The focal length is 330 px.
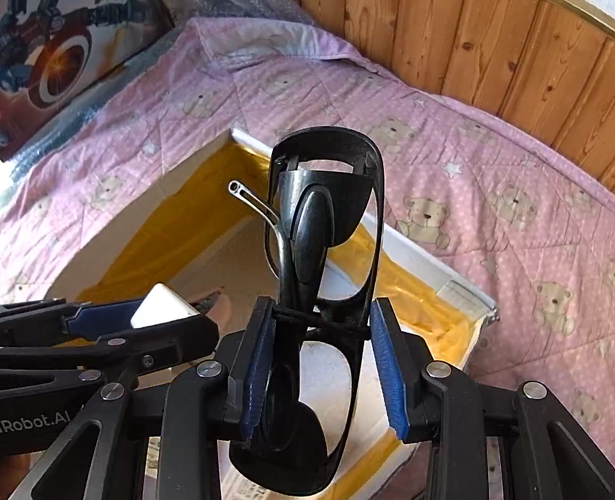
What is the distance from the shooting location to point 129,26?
1.479ft

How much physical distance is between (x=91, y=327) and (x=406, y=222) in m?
0.294

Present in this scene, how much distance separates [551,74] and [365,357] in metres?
0.394

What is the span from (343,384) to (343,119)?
1.042 feet

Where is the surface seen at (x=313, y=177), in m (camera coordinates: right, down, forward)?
(0.002, -0.026, 0.115)

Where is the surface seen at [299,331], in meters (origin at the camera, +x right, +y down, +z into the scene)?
(-0.003, 0.030, 0.117)

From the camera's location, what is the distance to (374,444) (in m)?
0.208

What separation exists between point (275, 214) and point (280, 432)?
8.3 cm

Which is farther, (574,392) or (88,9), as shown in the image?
(88,9)

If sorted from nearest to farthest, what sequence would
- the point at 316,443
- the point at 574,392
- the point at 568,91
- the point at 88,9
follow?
the point at 316,443, the point at 574,392, the point at 568,91, the point at 88,9

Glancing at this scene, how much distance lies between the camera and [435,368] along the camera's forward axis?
7.8 cm

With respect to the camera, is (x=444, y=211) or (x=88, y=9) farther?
(x=88, y=9)

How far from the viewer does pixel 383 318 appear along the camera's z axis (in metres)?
0.107

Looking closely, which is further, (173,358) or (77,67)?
(77,67)

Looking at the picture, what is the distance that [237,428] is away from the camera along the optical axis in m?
0.067

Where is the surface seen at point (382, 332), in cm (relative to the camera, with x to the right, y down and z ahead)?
(2.4, 2.7, 10.1)

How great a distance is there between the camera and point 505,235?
12.46 inches

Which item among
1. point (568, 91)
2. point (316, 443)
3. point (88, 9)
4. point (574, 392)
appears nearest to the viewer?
point (316, 443)

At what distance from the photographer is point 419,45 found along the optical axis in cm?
38.2

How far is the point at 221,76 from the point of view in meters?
0.447

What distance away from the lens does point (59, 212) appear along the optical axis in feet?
1.178

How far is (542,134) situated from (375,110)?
245mm

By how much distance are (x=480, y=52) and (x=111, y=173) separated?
52.1cm
